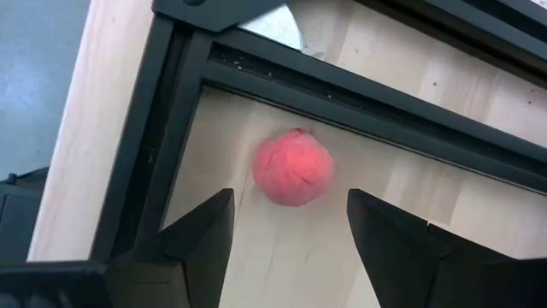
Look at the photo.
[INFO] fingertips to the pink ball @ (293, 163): 1.5 centimeters.
